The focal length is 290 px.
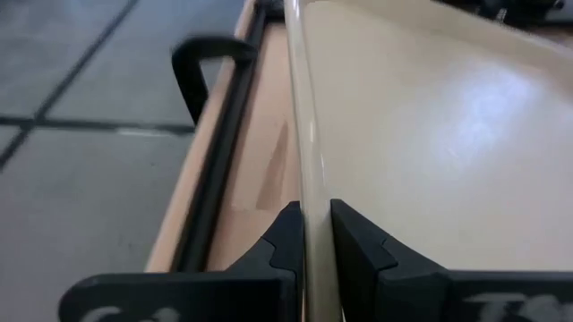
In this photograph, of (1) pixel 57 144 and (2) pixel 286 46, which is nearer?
(2) pixel 286 46

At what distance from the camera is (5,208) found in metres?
1.290

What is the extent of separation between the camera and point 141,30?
6.983ft

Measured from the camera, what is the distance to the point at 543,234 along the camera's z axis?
0.152 metres

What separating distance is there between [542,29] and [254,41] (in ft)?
1.245

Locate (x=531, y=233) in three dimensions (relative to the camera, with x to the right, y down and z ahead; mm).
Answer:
(128, 36, 151)

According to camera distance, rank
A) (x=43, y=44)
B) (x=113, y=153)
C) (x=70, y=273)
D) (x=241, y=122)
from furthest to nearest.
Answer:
(x=43, y=44) > (x=113, y=153) > (x=70, y=273) > (x=241, y=122)

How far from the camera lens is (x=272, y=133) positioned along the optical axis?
11.46 inches

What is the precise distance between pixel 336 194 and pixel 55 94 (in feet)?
7.319

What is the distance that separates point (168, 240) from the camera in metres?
0.217

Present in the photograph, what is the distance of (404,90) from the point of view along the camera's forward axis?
19.4 cm

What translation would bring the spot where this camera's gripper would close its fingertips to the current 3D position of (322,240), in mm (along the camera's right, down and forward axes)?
(0, 5, -19)

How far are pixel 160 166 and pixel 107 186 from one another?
0.814ft

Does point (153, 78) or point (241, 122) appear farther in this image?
point (153, 78)

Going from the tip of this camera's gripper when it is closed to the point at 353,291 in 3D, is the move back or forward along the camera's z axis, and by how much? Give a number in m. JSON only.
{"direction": "back", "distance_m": 0.031}

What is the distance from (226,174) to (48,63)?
2.424 meters

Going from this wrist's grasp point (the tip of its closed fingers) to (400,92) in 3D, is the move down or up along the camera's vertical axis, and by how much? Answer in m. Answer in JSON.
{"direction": "up", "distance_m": 0.067}

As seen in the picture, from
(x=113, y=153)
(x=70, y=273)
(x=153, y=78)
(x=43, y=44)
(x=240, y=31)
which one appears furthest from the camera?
(x=43, y=44)

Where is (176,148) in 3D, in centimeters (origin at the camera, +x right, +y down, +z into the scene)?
(-56.0, -7.8, 144.3)

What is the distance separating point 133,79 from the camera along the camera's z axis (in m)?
1.796

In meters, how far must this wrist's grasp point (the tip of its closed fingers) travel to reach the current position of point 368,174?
0.054

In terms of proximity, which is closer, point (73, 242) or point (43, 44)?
point (73, 242)

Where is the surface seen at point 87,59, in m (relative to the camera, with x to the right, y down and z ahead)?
(-1.384, -0.721, 1.966)

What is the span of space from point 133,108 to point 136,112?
0.140 ft

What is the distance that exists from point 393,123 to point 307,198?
0.104 metres

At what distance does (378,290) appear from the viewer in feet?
0.202

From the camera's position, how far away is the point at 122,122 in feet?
5.170
